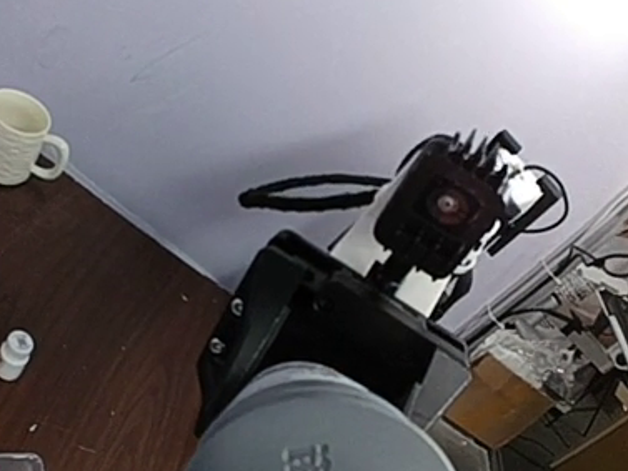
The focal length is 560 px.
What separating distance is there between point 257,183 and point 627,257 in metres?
0.548

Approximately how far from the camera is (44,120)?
65.4 cm

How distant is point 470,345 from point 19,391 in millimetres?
657

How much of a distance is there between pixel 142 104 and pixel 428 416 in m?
0.681

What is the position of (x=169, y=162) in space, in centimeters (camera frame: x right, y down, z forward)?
(-21.1, -10.7, 79.4)

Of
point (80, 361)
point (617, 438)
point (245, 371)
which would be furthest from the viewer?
point (617, 438)

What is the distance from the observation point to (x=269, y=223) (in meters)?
0.824

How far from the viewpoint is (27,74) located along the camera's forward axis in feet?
2.449

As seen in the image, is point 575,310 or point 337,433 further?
point 575,310

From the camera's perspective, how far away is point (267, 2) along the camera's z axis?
0.678m

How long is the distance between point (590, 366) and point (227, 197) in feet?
2.213

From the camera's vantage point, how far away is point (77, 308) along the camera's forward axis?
60.1 centimetres

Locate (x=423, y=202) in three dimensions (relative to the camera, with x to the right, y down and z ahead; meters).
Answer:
(0.039, -0.012, 0.197)

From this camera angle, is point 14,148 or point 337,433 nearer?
point 337,433

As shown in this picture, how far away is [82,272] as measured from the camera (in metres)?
0.644

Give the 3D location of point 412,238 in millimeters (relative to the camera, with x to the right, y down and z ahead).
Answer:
(37, 1, 207)

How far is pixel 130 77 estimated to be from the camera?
73.9cm

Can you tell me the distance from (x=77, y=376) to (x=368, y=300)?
17.04 inches

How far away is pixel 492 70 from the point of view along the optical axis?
2.258 ft

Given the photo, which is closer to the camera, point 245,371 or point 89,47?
point 245,371

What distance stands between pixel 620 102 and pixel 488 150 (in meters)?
0.631

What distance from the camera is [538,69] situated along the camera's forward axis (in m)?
0.678

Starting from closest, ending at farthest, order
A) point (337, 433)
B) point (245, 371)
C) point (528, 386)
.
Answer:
1. point (337, 433)
2. point (245, 371)
3. point (528, 386)
